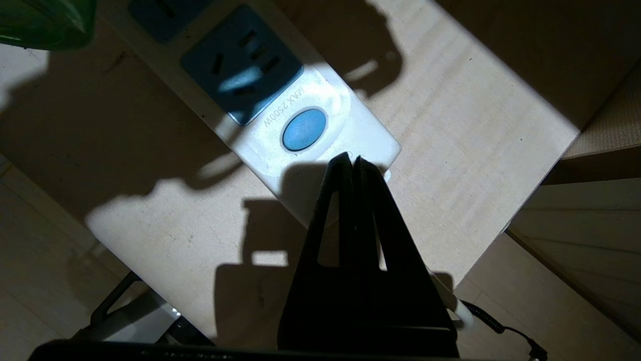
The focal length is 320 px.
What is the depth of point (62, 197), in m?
0.163
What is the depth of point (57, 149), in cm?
16.0
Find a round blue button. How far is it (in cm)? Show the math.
Position in the image: (304, 129)
Endpoints: (285, 148), (322, 111)
Apparent size = √((322 - 285)² + (148 - 111)²) = 52 px
True size ≈ 2.3 cm
Distance from the camera = focal length × true size / apparent size = 320 × 2.3 / 52 = 14.2 cm
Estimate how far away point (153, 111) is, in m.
0.159
